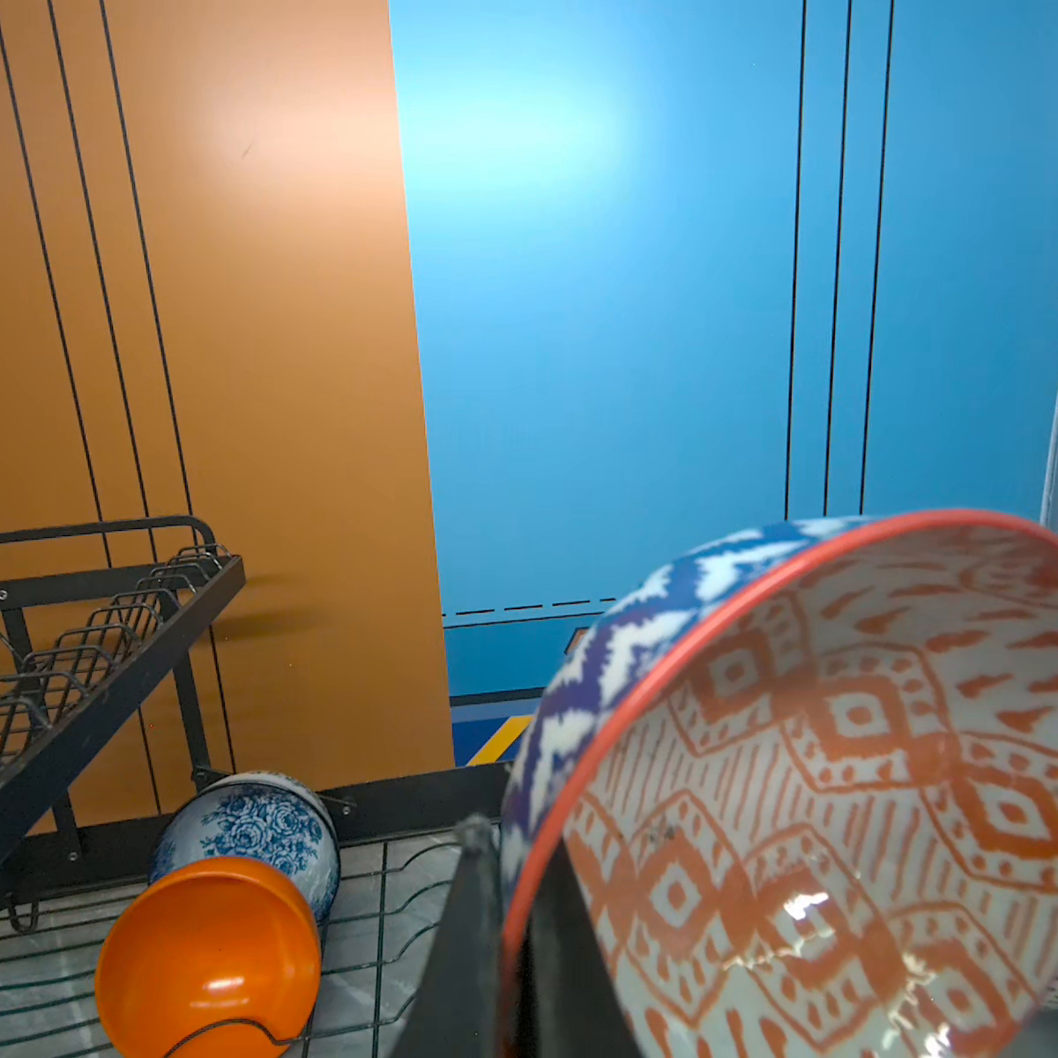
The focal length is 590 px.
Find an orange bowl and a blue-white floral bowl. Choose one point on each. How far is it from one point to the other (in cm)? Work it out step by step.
Orange bowl: pixel (210, 953), depth ≈ 33.6 cm
Blue-white floral bowl: pixel (257, 817), depth ≈ 36.9 cm
Difference in the image plane ≈ 5.8 cm
Depth difference = 36.9 − 33.6 = 3.3 cm
Straight-line distance = √(difference in the image plane² + depth difference²) = √(5.8² + 3.3²) = 6.7 cm
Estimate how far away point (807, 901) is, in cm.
13.1
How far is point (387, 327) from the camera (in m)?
0.484
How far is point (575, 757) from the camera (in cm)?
7.1
